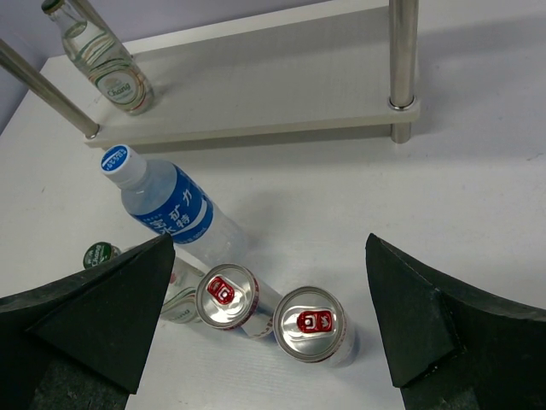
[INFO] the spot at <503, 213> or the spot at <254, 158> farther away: The spot at <254, 158>
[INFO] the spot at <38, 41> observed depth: 799 mm
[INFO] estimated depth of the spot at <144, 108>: 512 mm
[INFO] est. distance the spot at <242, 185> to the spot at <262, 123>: 95 mm
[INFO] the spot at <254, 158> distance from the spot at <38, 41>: 703 mm
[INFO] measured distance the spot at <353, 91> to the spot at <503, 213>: 217 mm
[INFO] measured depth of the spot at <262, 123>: 430 mm
